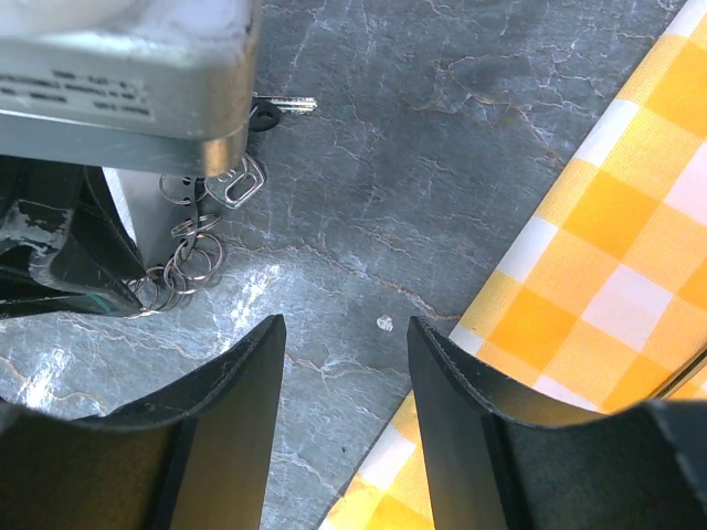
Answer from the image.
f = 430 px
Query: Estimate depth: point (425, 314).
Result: The camera is 0.184 metres from point (425, 314).
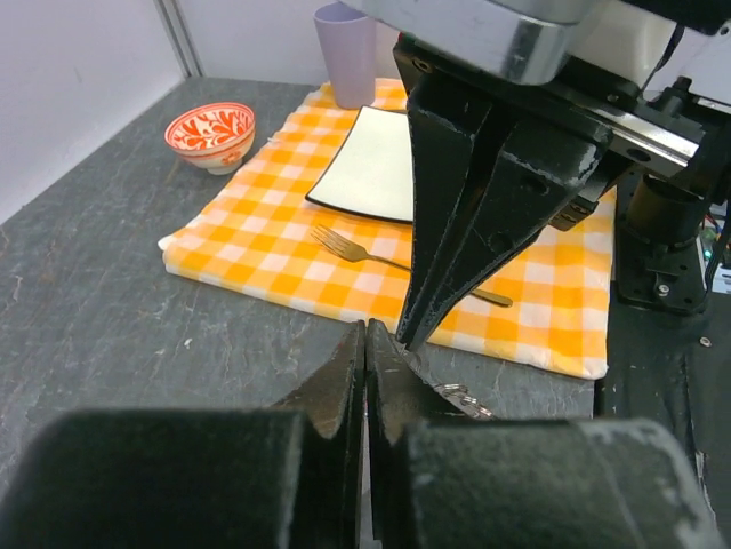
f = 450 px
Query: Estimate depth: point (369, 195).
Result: The camera is 0.508 metres from point (369, 195).
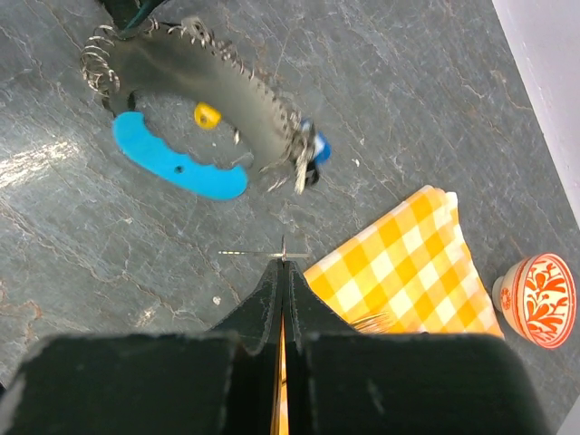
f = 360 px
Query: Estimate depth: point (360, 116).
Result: The camera is 0.387 metres from point (360, 116).
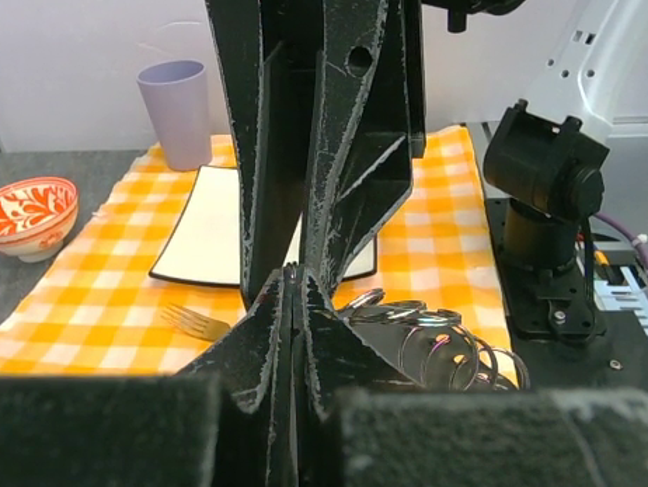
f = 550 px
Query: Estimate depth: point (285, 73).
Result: The camera is 0.193 metres from point (285, 73).
